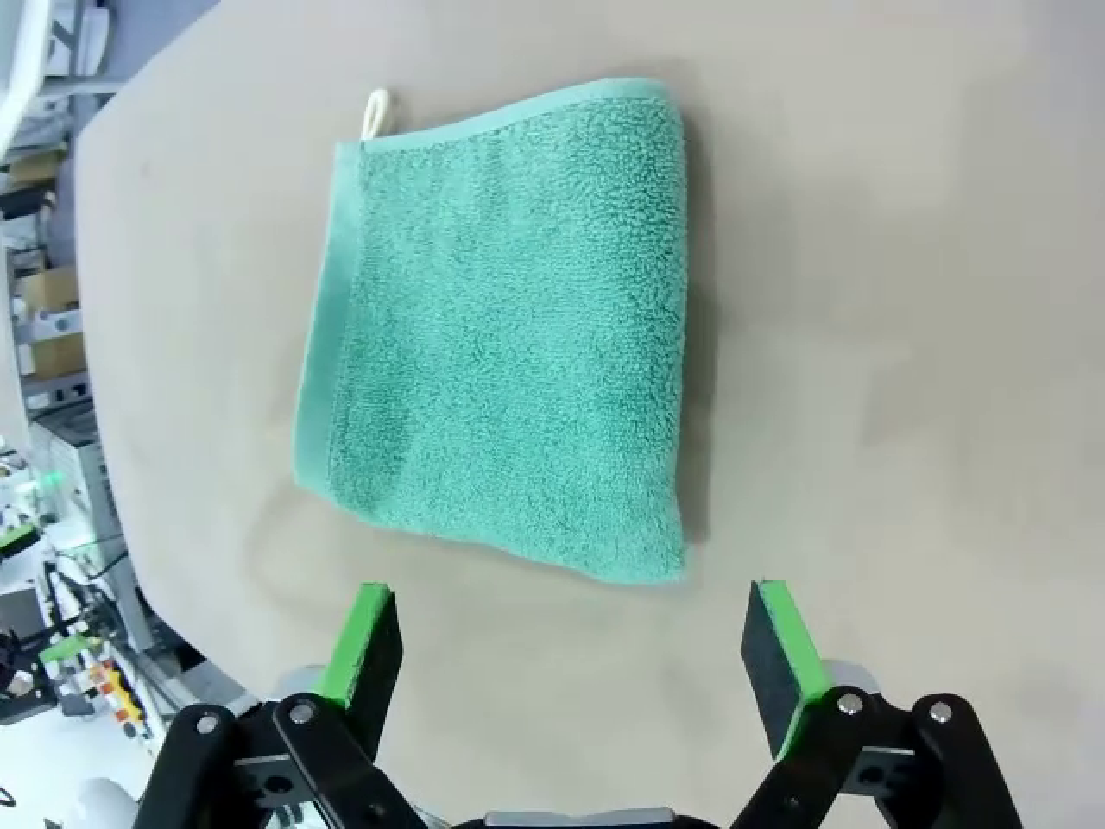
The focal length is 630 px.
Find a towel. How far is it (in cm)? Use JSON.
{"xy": [492, 387], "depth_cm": 24.5}
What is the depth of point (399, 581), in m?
0.34
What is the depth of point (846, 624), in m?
0.21
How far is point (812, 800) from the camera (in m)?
0.08
